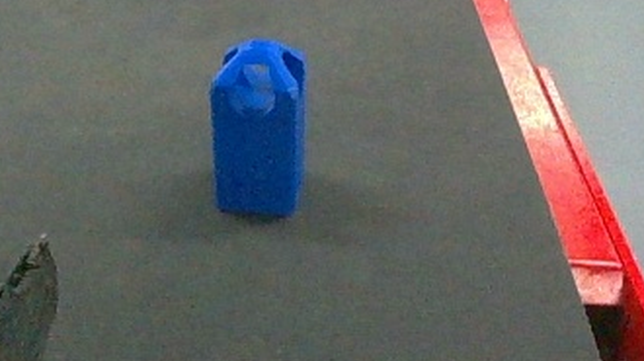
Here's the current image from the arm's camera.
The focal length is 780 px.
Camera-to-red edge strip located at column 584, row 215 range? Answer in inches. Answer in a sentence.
That's 18.3in.
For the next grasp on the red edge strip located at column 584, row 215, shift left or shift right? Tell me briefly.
Right, no doubt.
